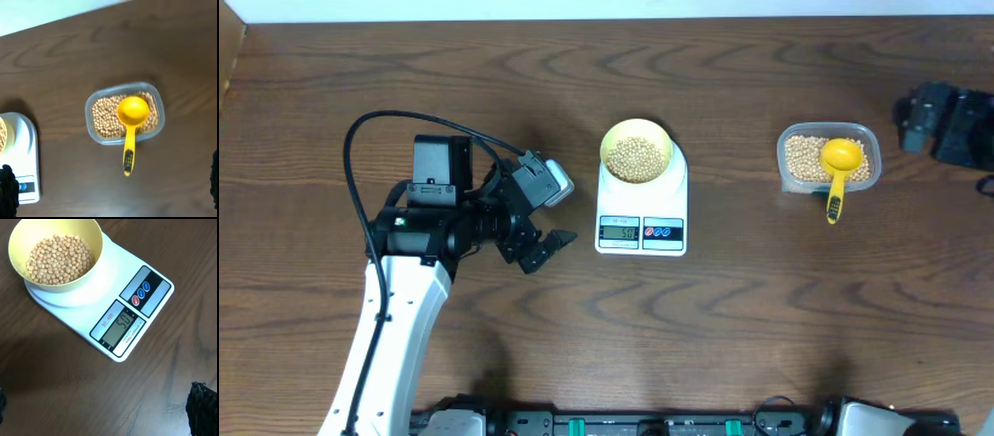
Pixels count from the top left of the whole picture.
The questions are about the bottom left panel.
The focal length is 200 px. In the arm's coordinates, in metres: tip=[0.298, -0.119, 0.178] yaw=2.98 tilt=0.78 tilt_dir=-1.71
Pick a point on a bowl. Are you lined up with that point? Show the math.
Bowl: pixel (56, 254)
Spot straight below the gripper: (100, 394)
Error right in the image ~ -0.063 m
Error up in the image ~ 0.189 m
Image right, in the arm's axes = (cos(yaw), sin(yaw)) = (cos(2.98), sin(2.98)) = (-0.987, 0.161)
Image up, in the arm's axes = (-sin(yaw), cos(yaw)) = (-0.161, -0.987)
Move = error right * image right + error up * image up = -0.063 * (-0.987, 0.161) + 0.189 * (-0.161, -0.987) = (0.032, -0.197) m
Goal = tip + move = (0.298, -0.119) + (0.032, -0.197) = (0.330, -0.316) m
Distance to move = sqrt(0.032**2 + (-0.197)**2) = 0.200 m
Lined up (within 0.02 m)? 0.200 >= 0.02, so no
